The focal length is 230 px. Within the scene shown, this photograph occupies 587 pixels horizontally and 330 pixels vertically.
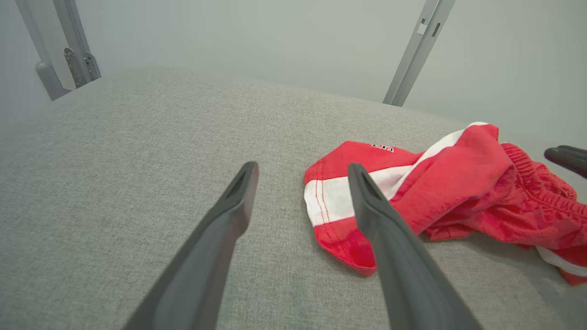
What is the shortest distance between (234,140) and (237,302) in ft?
0.531

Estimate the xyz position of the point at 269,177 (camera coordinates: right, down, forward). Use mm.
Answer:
(-24, 20, 218)

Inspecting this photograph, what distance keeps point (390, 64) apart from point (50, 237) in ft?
2.528

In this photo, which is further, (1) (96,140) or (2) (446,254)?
(1) (96,140)

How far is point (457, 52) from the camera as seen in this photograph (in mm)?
631

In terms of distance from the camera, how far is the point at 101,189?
181mm

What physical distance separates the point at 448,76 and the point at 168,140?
785mm

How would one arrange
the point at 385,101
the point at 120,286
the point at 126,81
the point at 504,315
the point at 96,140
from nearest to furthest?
the point at 120,286 → the point at 504,315 → the point at 96,140 → the point at 126,81 → the point at 385,101

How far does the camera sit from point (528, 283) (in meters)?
0.177

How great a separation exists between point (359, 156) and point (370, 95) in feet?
1.875

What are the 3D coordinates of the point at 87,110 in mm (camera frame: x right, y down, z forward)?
(-254, -57, 264)

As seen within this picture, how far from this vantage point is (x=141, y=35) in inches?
26.32

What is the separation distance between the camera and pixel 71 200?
170 mm

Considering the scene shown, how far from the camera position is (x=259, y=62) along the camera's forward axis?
69.2 cm

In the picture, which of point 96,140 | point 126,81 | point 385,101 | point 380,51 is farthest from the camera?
point 385,101

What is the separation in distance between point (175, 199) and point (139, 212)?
1.08 inches

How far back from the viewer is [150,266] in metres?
0.146

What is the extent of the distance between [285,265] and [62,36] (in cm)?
96.4

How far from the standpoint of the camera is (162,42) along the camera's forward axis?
2.224 feet

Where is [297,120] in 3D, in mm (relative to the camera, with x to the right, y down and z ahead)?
(6, -51, 308)

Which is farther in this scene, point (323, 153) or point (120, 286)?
point (323, 153)

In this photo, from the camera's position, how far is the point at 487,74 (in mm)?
655

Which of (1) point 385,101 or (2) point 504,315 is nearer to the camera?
(2) point 504,315
